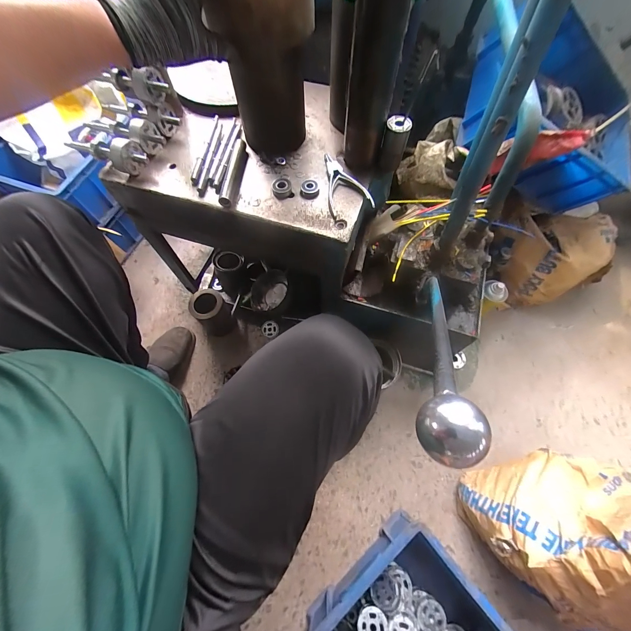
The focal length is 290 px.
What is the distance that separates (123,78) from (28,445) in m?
0.576

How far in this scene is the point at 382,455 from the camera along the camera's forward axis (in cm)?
73.7

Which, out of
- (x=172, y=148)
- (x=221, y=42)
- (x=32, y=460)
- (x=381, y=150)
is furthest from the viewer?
(x=172, y=148)

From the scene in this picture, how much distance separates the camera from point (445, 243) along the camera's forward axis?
0.497 meters

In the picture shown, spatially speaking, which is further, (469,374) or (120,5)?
(469,374)

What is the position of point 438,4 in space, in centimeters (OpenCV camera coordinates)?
(26.8, -67.7, 63.5)

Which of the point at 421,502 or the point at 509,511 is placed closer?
the point at 509,511

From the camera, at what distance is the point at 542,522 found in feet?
1.714

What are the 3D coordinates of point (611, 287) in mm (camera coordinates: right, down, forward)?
(922, -86, 911)

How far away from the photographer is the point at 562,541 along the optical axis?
0.498 metres

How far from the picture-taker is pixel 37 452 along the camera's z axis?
0.221m

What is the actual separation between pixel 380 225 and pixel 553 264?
501mm

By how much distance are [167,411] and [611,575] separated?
0.610 meters

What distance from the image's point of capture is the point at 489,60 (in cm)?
60.5

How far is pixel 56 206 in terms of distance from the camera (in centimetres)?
43.8

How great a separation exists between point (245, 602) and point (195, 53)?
662mm

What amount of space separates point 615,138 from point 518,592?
1.048 meters

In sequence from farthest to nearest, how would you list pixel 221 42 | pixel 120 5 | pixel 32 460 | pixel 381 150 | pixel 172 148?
pixel 172 148, pixel 381 150, pixel 221 42, pixel 120 5, pixel 32 460

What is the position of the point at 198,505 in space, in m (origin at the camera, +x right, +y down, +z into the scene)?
(-0.124, 0.202, 0.311)

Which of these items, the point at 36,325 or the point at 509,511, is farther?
the point at 509,511

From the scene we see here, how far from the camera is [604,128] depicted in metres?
0.687

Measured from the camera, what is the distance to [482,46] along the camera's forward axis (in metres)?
0.654

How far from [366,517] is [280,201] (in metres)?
0.699
